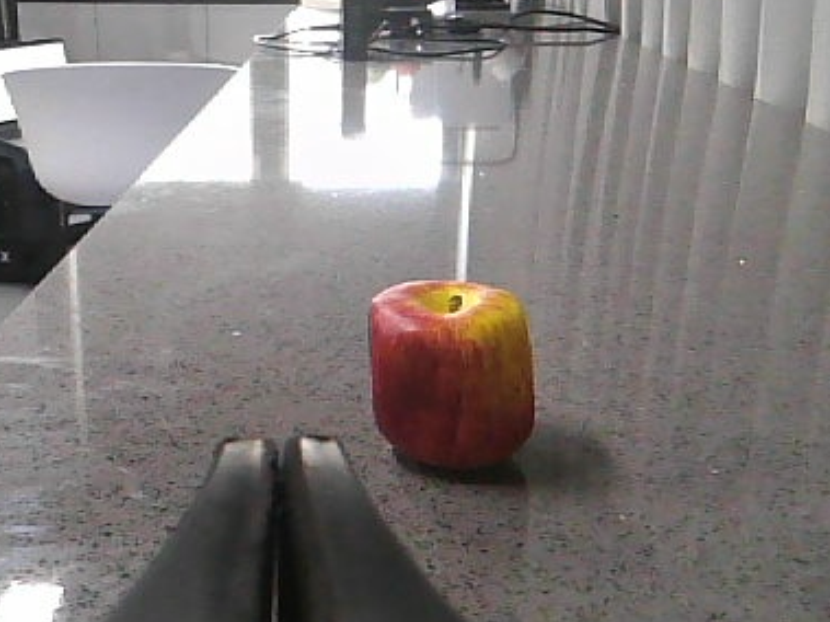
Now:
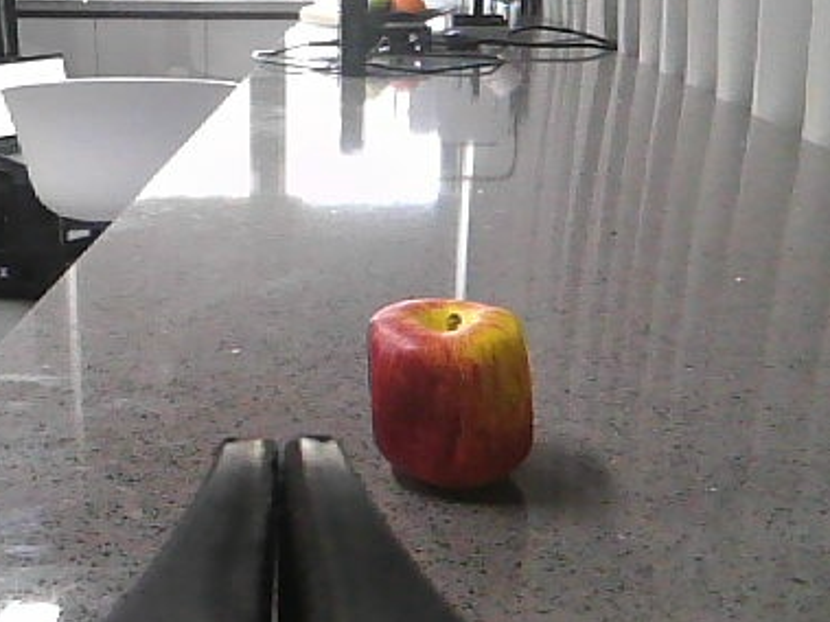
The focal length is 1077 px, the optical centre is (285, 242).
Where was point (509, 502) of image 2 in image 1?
[510, 483]
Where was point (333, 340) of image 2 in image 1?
[335, 322]
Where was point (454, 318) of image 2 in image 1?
[456, 300]
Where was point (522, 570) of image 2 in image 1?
[523, 550]
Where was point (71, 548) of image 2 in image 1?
[72, 528]
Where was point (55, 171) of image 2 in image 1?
[56, 156]
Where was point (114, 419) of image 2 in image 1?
[116, 401]
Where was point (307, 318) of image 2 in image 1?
[308, 301]
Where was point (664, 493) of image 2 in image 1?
[666, 475]
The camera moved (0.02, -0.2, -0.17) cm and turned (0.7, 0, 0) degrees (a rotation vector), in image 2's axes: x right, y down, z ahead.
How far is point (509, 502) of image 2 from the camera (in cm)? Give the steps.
In image 1: (510, 483)
Lens distortion: small
Without the rotation = (510, 483) rotated by (-0.7, 0, 0) degrees = (511, 497)
Parallax in y = 497 - 502 = -5 px, too small to triangulate
Depth ≈ 39.5 cm
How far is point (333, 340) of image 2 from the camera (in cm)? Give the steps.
In image 1: (335, 322)
Lens distortion: small
Without the rotation = (335, 322) rotated by (-0.7, 0, 0) degrees = (335, 335)
Parallax in y = 335 - 340 = -5 px, too small to triangulate
Depth ≈ 56.1 cm
